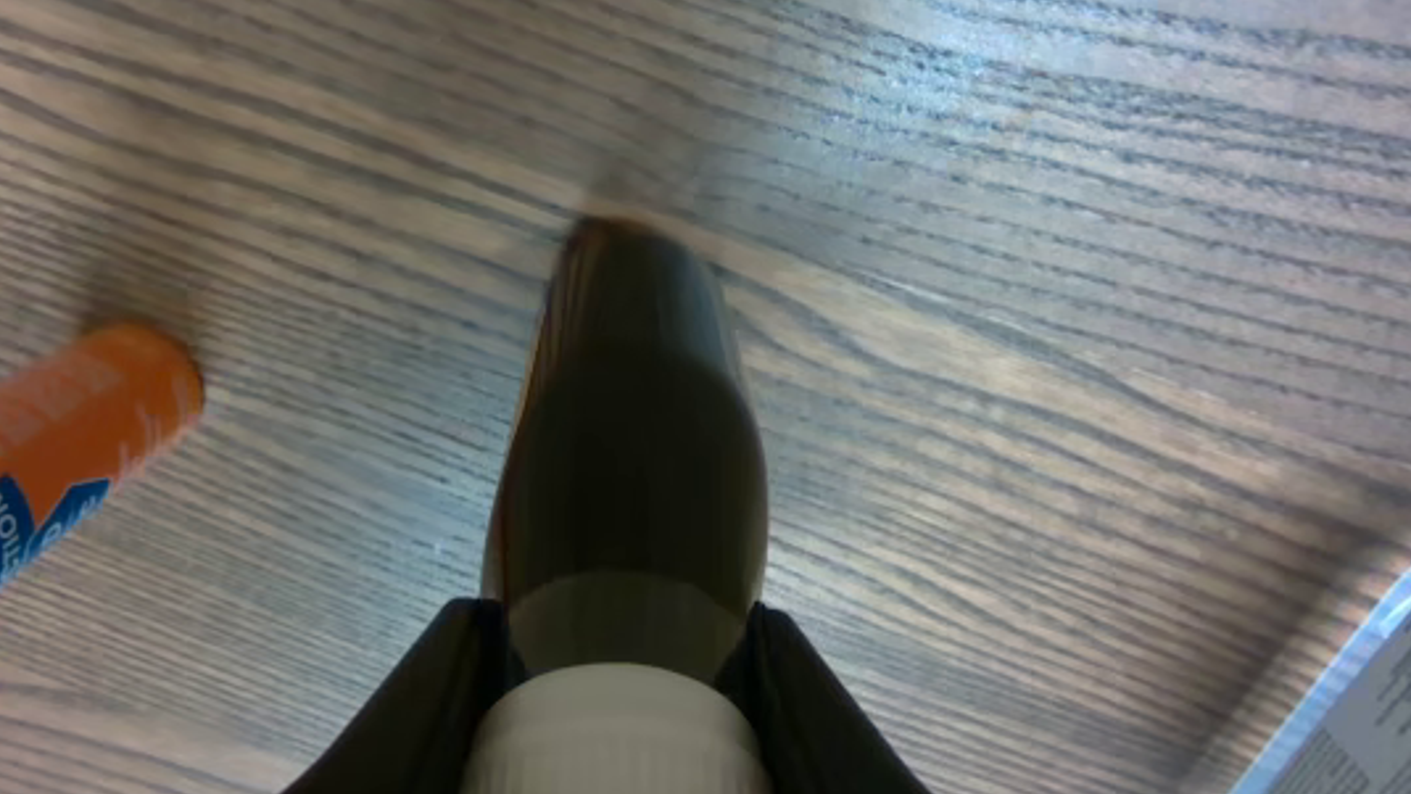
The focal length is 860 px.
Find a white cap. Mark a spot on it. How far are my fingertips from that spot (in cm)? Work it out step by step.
Where the fingertips would meet: pixel (604, 646), depth ≈ 9.5 cm
White cap: pixel (613, 737), depth ≈ 6.6 cm
Ahead = object depth - fingertip depth = 6.6 - 9.5 = -2.9 cm
Right of the fingertips ≈ 0.1 cm
Down from the fingertips ≈ -0.3 cm
Total distance = √(ahead² + right² + down²) = √((-2.9)² + 0.1² + (-0.3)²) = 2.9 cm
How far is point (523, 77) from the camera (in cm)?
14.7
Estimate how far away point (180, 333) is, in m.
0.172
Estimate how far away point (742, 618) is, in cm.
8.8
